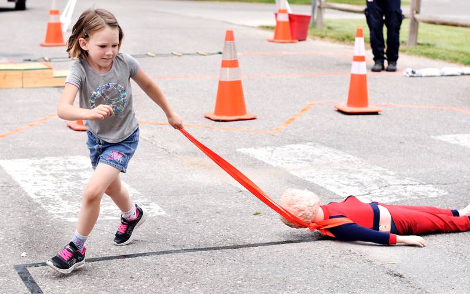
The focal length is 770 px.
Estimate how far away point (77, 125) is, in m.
7.68
